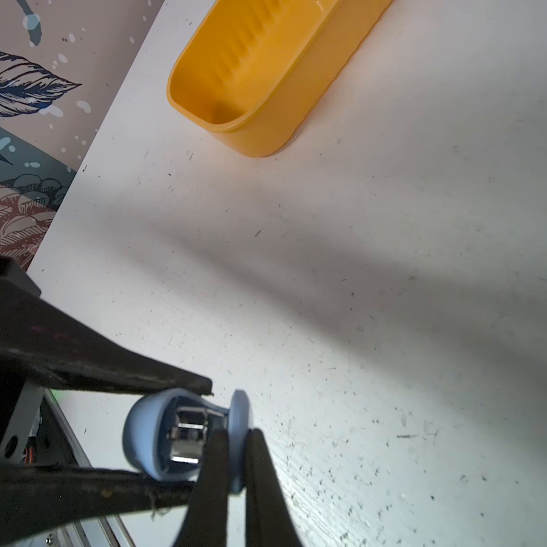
Relative to my fingertips, how far to the side is the yellow tray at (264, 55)? No need to be exact. Answer in a sentence.
Lining my fingers up with the yellow tray takes a sideways move of 38 mm to the right.

What is the forward (approach-axis) distance from the jaw tips to the yellow tray? No need to be exact. Answer in a sentence.
Moving straight along its axis, the tool tip reaches the level of the yellow tray after 379 mm.

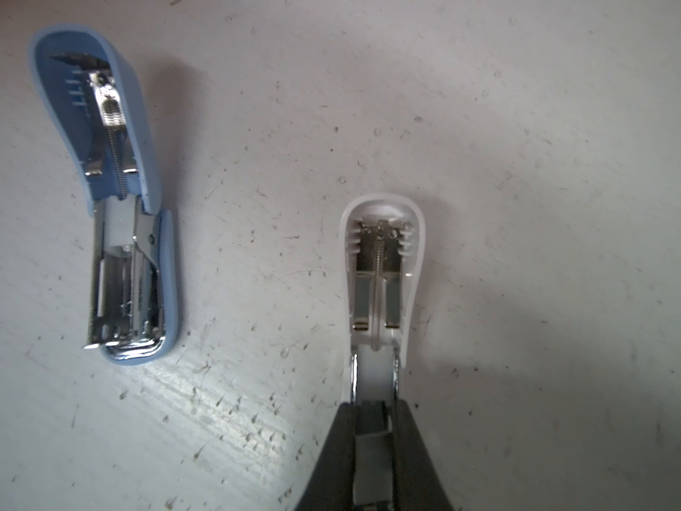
Relative to my fingertips, how far to the side is the blue stapler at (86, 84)? No need to be exact. Answer in a sentence.
Lining my fingers up with the blue stapler takes a sideways move of 104 mm to the left.

What is the forward (approach-axis) distance from the jaw tips to the blue stapler? No need to be exact. Answer in a sentence.
Moving straight along its axis, the tool tip reaches the level of the blue stapler after 60 mm.

